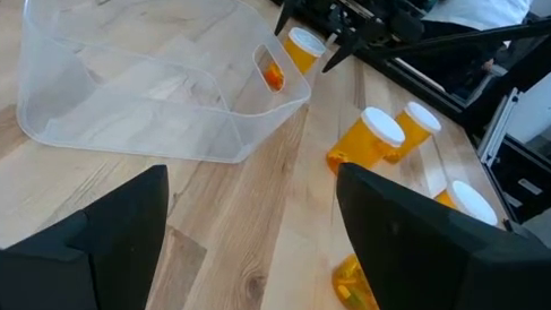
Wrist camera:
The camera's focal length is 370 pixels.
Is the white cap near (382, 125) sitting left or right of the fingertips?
I'm going with right.
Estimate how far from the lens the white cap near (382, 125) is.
338 mm.
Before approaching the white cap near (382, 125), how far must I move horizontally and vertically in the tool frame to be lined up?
Shift 137 mm to the right and 68 mm down.
